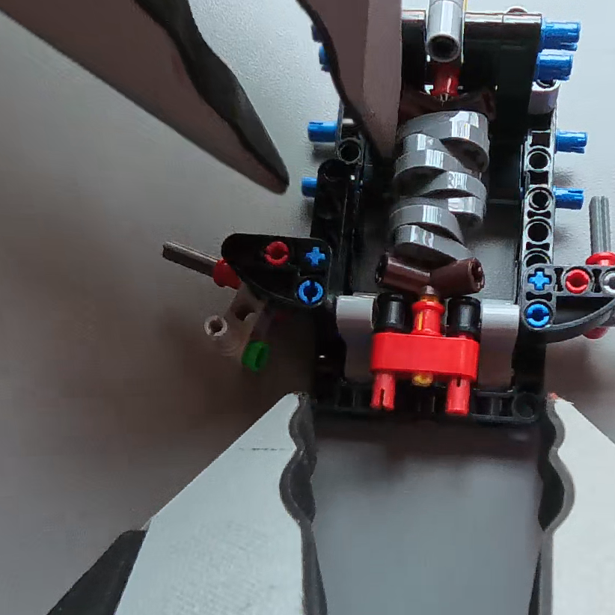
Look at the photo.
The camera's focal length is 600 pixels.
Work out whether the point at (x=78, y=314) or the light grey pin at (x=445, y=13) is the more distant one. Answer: The point at (x=78, y=314)
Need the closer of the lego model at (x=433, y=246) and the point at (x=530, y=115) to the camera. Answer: The lego model at (x=433, y=246)
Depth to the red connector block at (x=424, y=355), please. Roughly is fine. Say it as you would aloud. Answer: Thirteen centimetres
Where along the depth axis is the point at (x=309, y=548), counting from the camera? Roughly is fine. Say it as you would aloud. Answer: Nine centimetres
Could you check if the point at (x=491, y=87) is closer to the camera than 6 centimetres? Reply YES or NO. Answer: NO
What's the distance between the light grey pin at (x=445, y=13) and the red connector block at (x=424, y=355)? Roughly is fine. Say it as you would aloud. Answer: Seven centimetres
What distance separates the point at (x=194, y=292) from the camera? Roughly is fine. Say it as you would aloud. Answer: Seventeen centimetres
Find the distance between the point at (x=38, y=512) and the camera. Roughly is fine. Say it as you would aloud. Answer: Sixteen centimetres
